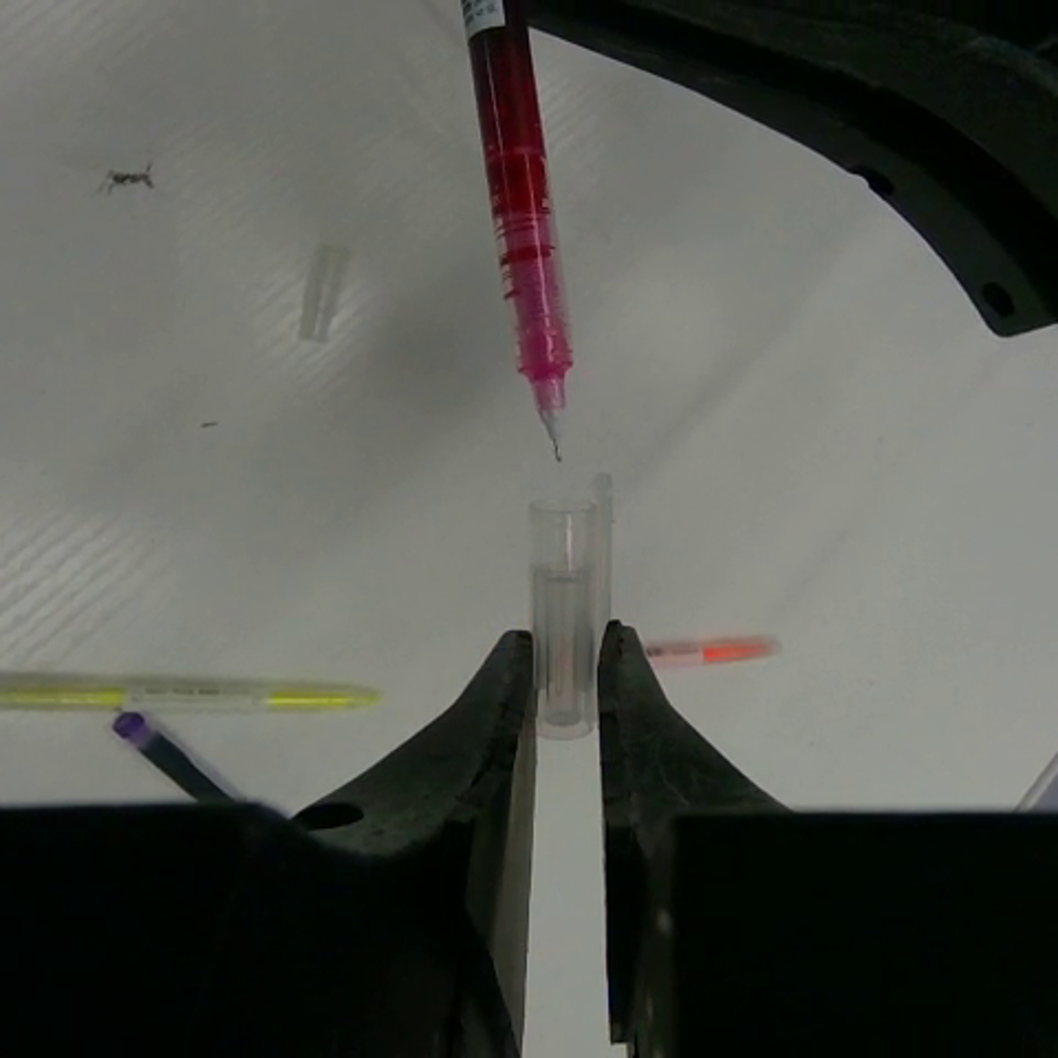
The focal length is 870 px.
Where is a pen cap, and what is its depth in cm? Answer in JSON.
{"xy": [567, 541], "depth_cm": 14.1}
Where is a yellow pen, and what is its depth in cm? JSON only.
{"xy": [38, 693], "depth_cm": 29.0}
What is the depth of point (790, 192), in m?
0.393
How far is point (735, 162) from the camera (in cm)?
37.5
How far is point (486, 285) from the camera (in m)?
0.334
